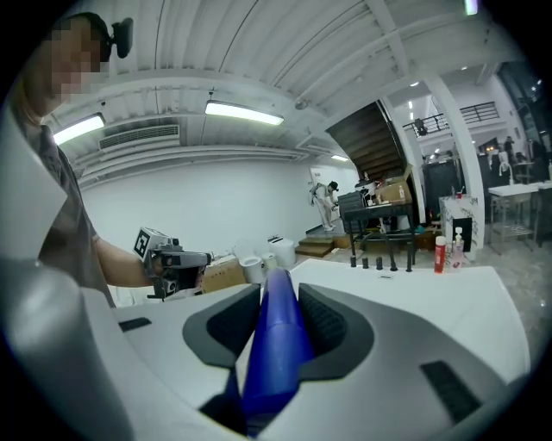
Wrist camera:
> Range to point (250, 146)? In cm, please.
Roughly 241.6 centimeters from the viewpoint.
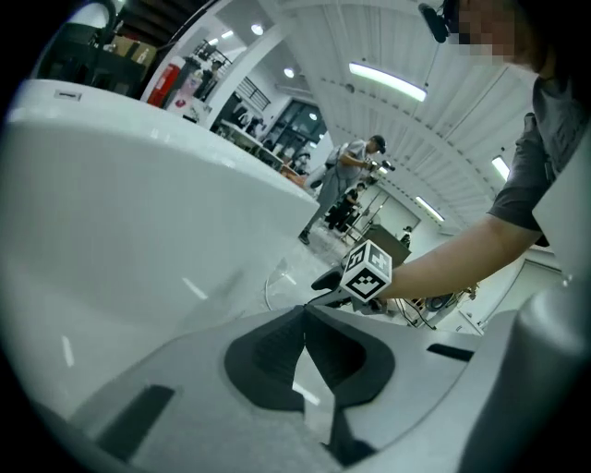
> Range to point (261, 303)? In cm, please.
Roughly 67.7 centimeters from the viewpoint.
